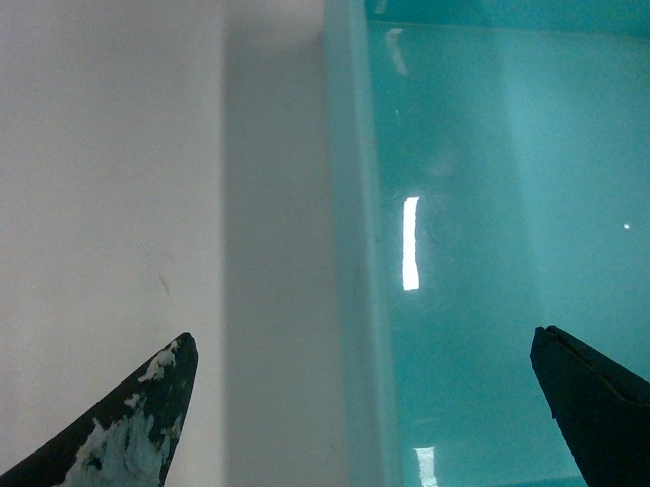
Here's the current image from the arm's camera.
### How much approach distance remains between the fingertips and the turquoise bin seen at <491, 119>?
140 mm

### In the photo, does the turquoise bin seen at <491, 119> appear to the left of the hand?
nope

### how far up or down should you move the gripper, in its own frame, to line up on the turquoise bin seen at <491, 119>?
up by 23 mm

